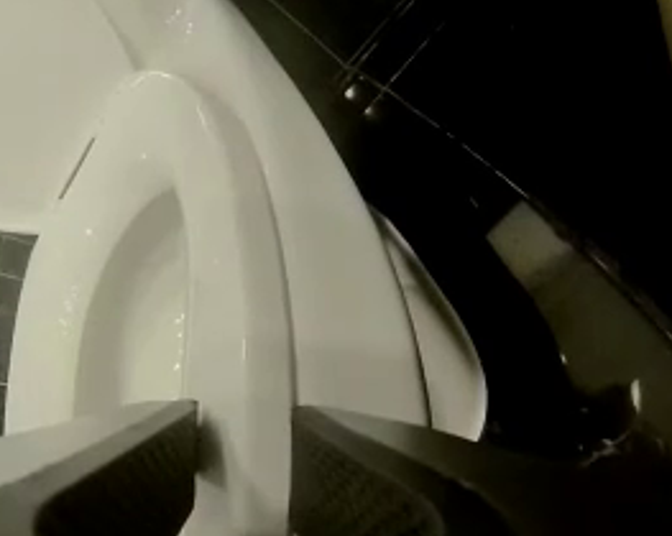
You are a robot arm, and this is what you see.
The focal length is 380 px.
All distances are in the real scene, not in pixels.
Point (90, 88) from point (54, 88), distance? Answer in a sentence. The distance separating point (90, 88) and point (54, 88) is roughly 40 millimetres.
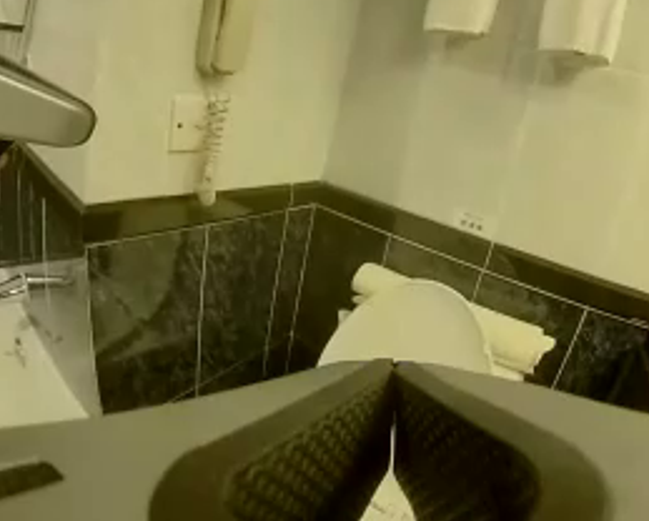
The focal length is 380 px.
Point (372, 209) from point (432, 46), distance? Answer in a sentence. The distance separating point (372, 209) and point (432, 46) is roughly 407 millimetres.
